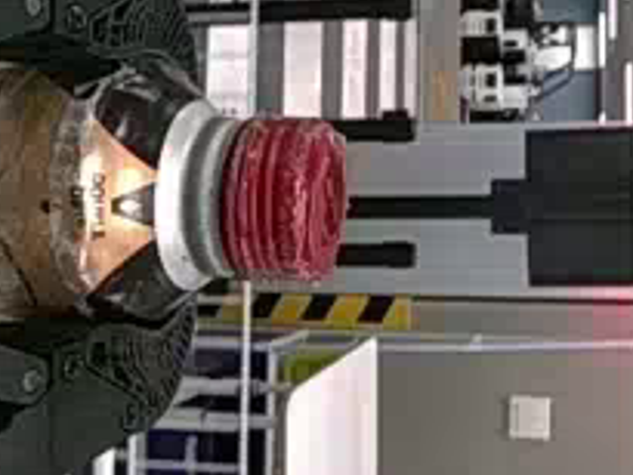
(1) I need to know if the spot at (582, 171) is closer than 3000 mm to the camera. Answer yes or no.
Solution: Yes.
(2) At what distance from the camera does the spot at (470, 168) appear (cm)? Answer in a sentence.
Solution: Along the camera's viewing axis, the spot at (470, 168) is 208.0 cm out.
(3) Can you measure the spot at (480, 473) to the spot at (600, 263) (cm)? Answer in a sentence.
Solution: The direct distance between the spot at (480, 473) and the spot at (600, 263) works out to 97.4 cm.
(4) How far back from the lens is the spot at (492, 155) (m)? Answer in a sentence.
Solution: The spot at (492, 155) sits 2.055 m from the camera.
